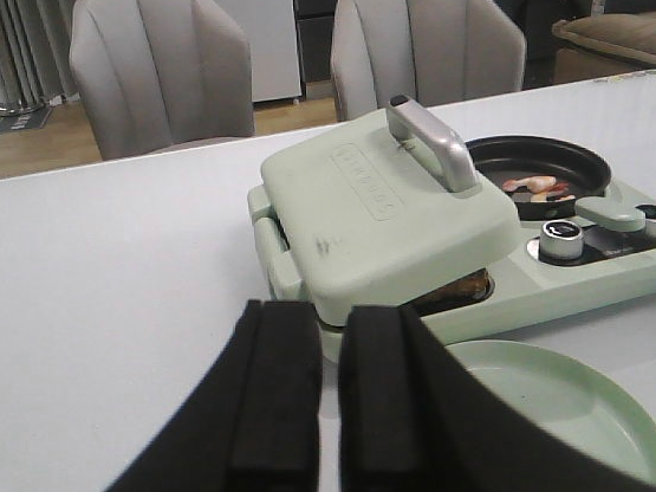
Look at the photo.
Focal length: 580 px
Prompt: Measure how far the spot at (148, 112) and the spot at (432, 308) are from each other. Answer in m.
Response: Approx. 1.444 m

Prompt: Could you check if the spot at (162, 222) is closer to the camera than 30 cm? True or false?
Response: False

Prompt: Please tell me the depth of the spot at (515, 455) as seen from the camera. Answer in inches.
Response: Approx. 2.7 in

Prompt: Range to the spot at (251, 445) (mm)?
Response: Approx. 77 mm

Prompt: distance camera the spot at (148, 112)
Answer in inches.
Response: Approx. 66.0 in

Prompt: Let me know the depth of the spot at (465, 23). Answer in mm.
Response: Approx. 1395 mm

